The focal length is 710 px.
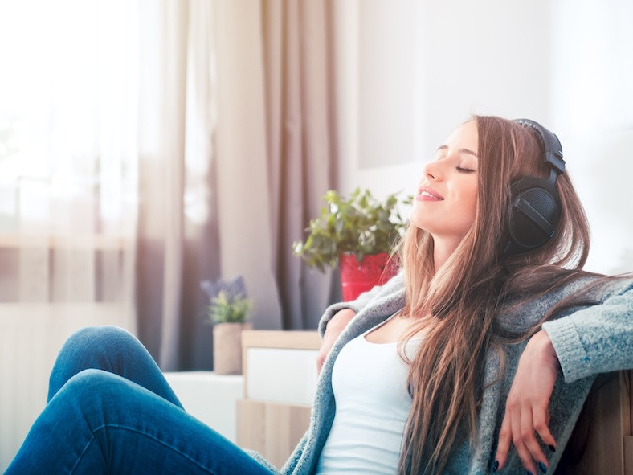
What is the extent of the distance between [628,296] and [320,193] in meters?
1.53

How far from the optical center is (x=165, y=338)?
2033 millimetres

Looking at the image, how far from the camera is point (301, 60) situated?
235 centimetres

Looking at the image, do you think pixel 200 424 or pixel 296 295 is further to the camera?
pixel 296 295

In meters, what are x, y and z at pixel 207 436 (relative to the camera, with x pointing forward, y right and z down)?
(0.81, -0.12, 0.22)

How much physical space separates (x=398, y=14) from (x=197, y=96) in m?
0.64

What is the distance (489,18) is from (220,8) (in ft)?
2.72

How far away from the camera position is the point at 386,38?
214 centimetres

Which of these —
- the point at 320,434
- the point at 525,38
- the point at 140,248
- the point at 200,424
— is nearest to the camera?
the point at 200,424

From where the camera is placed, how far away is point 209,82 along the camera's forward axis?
217cm

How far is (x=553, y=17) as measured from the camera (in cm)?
165

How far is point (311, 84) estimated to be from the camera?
7.58ft

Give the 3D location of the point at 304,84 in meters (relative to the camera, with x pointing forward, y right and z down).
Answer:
(2.34, -0.04, -0.50)

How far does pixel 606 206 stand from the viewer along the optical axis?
1.50m

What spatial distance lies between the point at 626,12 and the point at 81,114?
1.37 m

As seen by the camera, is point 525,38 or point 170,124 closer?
point 525,38

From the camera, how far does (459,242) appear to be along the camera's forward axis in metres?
1.08

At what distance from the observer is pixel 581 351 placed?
765mm

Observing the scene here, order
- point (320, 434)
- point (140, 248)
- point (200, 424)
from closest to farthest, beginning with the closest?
point (200, 424) → point (320, 434) → point (140, 248)

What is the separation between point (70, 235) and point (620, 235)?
1347 mm

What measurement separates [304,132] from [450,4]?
642mm

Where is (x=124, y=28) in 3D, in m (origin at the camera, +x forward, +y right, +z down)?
(2.02, -0.54, -0.58)

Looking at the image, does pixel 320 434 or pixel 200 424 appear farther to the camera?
pixel 320 434
